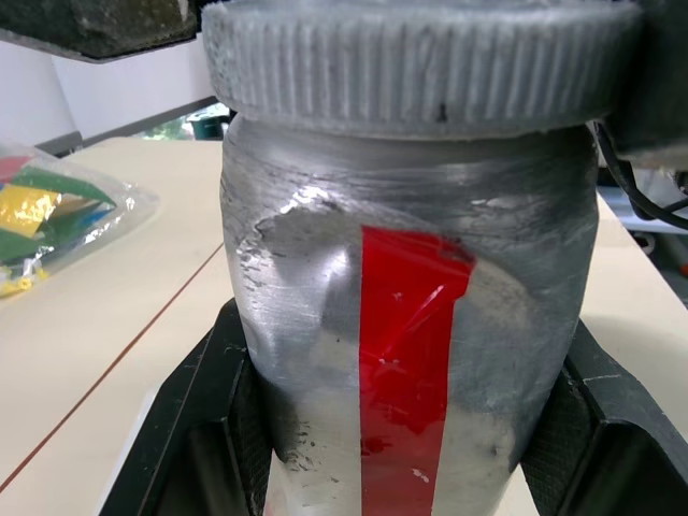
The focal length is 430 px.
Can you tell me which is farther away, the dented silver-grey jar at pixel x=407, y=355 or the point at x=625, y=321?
the point at x=625, y=321
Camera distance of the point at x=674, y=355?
25.0 cm
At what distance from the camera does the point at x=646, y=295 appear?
29.9 cm
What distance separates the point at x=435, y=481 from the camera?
6.6 cm
